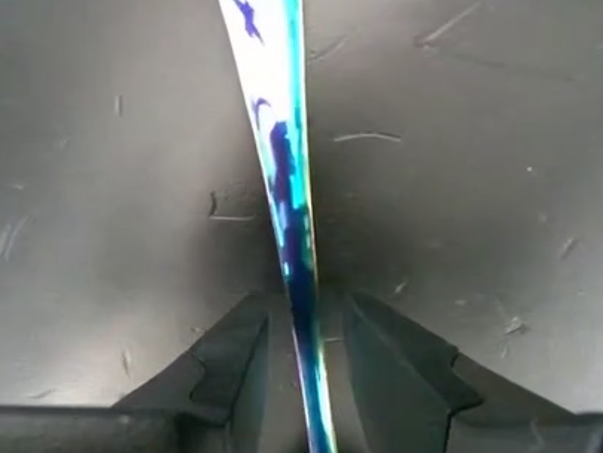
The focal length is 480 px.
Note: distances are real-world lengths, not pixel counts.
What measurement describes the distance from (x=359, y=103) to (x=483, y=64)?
2.9 cm

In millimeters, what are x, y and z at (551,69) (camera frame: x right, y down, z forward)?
(56, -35, 112)

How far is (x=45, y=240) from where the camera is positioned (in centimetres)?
11.5

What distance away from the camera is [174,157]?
0.113 meters

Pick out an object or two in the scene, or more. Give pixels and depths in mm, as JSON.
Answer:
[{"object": "thin iridescent blue utensil", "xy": [282, 176], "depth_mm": 112}]

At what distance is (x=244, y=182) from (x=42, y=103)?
0.171ft

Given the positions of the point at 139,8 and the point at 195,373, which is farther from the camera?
the point at 139,8

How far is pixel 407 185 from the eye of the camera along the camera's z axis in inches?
4.54

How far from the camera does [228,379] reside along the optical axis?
6.5 centimetres

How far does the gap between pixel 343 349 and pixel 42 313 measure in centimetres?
7.7

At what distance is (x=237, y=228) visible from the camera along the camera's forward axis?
116mm

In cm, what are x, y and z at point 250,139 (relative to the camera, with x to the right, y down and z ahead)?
(-1.2, -2.0, 11.2)

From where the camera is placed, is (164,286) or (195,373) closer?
(195,373)

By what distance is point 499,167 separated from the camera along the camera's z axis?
0.115 meters

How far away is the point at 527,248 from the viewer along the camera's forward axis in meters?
0.119

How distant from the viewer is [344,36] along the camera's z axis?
0.360 ft
